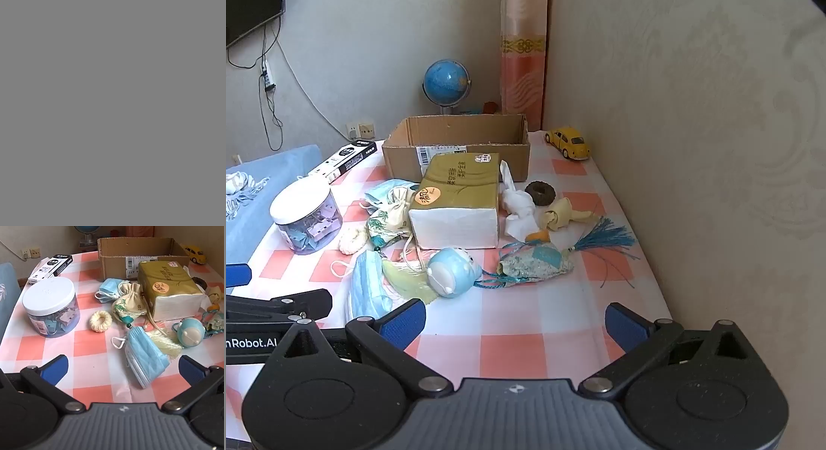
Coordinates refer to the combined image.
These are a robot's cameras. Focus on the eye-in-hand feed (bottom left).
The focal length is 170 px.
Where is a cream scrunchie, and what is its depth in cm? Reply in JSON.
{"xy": [101, 321], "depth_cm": 31.1}
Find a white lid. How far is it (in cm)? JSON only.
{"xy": [52, 307], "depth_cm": 24.6}
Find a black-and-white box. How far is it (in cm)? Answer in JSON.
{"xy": [52, 268], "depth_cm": 43.5}
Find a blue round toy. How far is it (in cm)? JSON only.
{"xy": [190, 332], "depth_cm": 24.2}
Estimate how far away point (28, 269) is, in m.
1.289
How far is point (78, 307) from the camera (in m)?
0.318
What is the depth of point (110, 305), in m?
0.346
